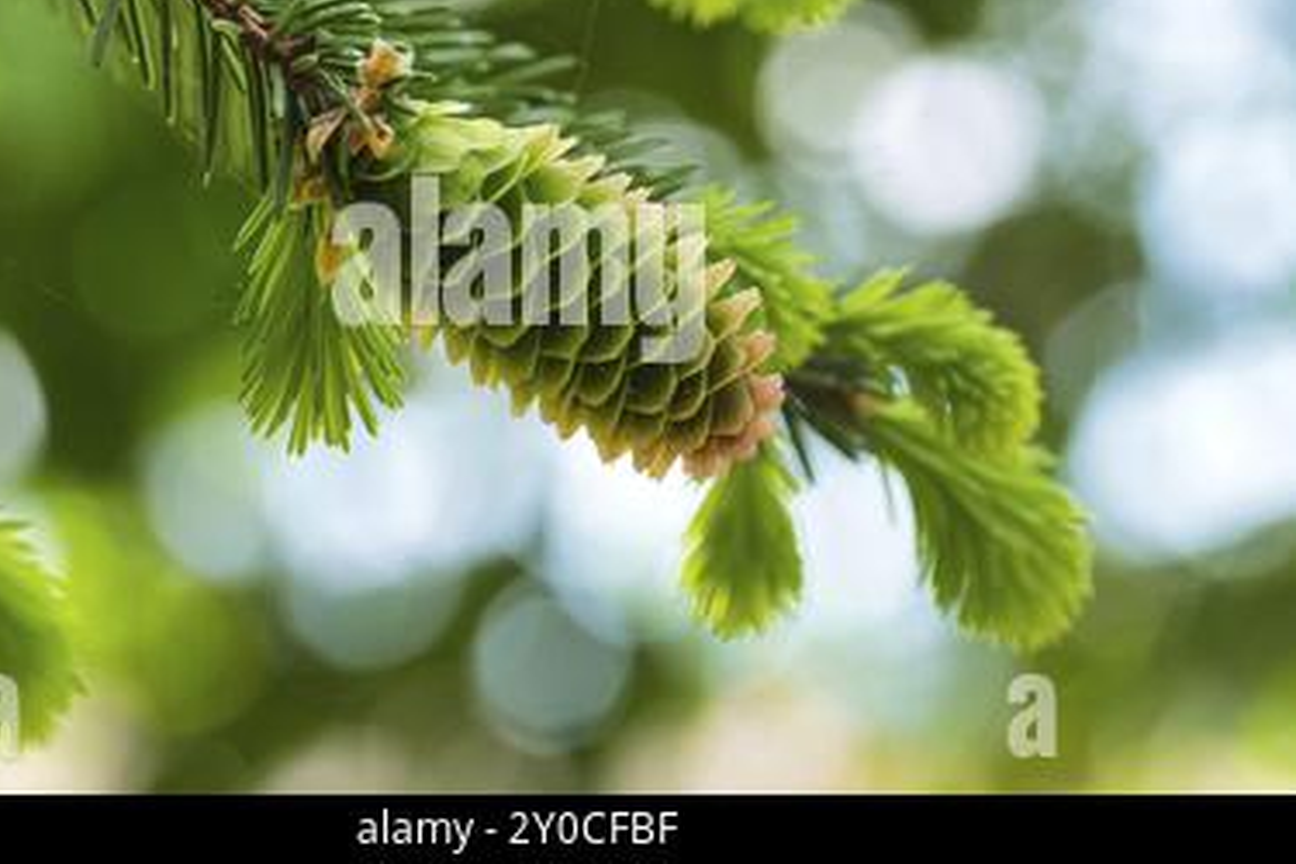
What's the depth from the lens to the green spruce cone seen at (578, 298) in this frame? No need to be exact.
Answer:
28 cm or so.
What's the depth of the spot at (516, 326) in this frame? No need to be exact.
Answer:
28 cm or so.
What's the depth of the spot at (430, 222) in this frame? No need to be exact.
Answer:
28 cm or so.
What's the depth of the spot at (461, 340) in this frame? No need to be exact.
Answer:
29 cm or so.
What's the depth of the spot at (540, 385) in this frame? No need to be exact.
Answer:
28 cm or so.
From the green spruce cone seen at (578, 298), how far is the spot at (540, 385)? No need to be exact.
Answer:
It comes to 1 cm.
